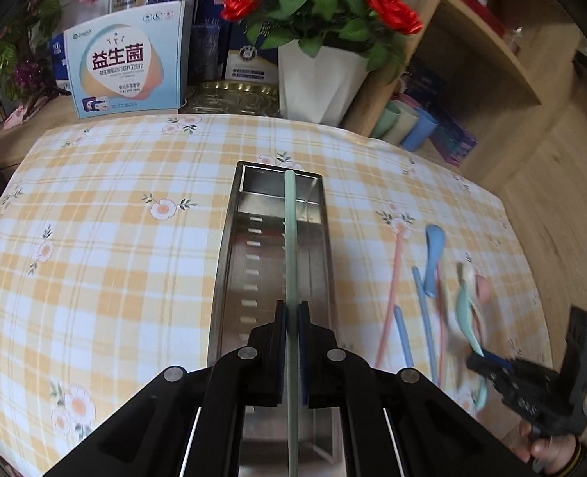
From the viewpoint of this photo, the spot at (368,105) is 37.4 centimetres away.
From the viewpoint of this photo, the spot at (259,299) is 21.7 centimetres away.
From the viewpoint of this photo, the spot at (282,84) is 37.7 centimetres away.
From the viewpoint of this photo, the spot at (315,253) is 23.6 centimetres away.
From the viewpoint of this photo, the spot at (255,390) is 6.0 centimetres away.
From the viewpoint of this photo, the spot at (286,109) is 41.1 centimetres away.
